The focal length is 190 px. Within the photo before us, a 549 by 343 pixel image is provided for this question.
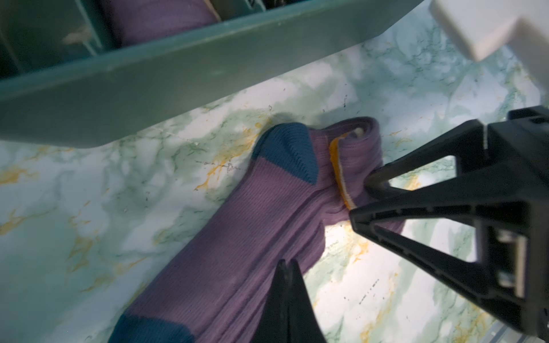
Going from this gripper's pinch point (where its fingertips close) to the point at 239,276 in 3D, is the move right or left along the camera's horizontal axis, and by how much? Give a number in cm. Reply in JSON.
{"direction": "left", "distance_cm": 3.0}

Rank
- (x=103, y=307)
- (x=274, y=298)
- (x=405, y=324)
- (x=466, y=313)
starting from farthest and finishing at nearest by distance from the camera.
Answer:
(x=466, y=313) > (x=405, y=324) > (x=103, y=307) > (x=274, y=298)

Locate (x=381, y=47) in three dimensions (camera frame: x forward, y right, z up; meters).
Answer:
(0.206, 0.102, 0.112)

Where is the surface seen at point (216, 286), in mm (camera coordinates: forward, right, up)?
(123, -44, -77)

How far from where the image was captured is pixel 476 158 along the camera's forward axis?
0.381 ft

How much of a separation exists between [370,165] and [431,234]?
0.13 m

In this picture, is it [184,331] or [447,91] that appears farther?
[447,91]

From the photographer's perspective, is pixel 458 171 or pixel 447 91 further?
pixel 447 91

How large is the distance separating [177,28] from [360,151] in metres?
0.12

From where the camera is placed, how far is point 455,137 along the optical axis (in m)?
0.12

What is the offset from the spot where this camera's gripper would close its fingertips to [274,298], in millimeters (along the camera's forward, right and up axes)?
(-26, -3, 4)

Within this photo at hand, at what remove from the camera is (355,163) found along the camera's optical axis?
0.14 meters

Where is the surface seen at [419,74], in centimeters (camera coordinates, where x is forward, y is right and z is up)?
(22.1, 15.4, 9.1)

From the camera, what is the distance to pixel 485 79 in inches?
10.46

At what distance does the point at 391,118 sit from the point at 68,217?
262 mm

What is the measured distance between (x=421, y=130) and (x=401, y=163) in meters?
0.11

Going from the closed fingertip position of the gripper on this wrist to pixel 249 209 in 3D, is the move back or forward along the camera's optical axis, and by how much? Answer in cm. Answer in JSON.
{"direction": "forward", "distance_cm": 4.2}

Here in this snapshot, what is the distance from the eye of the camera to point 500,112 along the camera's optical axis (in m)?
0.27

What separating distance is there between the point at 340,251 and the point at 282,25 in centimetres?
16.2

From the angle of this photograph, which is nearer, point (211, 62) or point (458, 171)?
point (211, 62)

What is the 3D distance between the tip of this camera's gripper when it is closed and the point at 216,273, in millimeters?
56

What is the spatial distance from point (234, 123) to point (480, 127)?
0.510 feet

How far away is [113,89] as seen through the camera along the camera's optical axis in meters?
0.06

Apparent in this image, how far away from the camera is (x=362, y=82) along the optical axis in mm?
192

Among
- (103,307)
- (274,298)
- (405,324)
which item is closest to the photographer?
(274,298)

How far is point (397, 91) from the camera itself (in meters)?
0.21

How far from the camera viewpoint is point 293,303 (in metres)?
0.07
